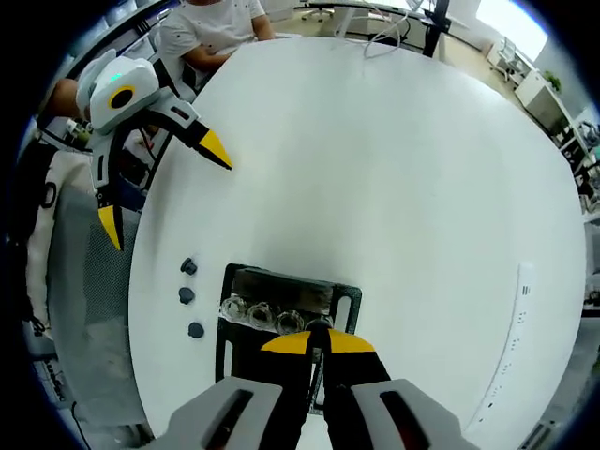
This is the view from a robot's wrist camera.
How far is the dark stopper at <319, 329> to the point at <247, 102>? ~31.0 cm
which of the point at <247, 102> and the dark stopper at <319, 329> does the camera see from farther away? the point at <247, 102>
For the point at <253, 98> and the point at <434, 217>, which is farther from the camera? the point at <253, 98>
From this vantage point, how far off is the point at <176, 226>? ~21.0 cm
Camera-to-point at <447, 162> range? ~20.0 cm
